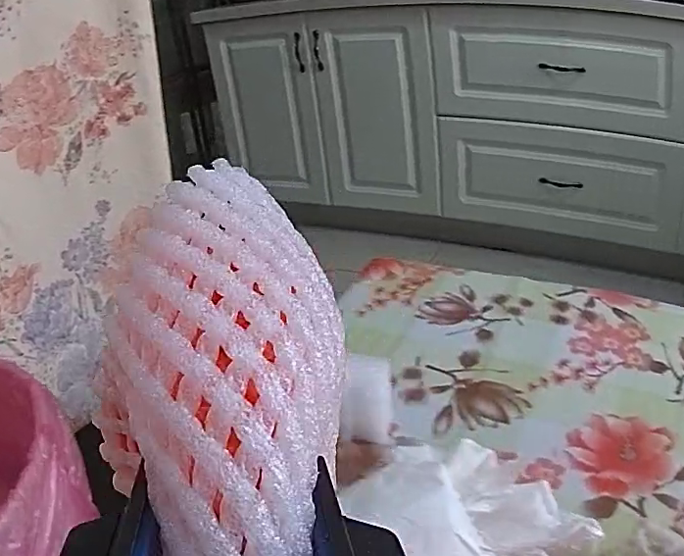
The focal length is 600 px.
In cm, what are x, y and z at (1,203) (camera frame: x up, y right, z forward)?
(7.8, -32.2, 51.1)

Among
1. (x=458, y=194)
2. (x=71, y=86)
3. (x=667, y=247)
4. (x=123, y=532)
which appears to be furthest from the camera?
(x=458, y=194)

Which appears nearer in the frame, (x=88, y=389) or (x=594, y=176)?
(x=88, y=389)

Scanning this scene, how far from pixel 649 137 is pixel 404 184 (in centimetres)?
76.7

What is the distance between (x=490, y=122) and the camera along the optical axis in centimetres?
164.1

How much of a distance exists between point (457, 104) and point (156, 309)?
1668 millimetres

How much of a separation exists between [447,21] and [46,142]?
1290mm

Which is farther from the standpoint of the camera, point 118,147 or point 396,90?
point 396,90

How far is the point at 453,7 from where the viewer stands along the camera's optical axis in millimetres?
1522

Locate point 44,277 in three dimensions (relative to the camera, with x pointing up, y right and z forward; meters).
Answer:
(0.005, -0.306, 0.573)

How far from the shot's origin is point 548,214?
1.691m

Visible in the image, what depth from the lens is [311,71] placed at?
1.791 meters

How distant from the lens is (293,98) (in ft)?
6.121

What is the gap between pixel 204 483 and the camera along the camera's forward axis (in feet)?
0.280

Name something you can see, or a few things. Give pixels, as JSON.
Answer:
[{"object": "pink foam fruit net", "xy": [225, 426]}]

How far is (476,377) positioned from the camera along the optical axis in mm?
422

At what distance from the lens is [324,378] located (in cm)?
11.3

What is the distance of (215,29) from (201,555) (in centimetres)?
199.0
